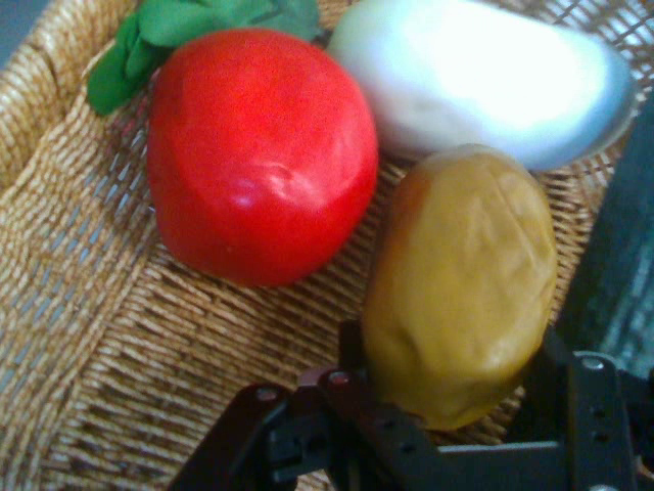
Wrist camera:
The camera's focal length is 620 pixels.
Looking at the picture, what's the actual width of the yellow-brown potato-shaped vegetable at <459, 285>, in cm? 4.5
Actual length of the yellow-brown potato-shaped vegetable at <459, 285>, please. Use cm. 7.2
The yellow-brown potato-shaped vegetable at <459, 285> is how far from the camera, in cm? 14.6
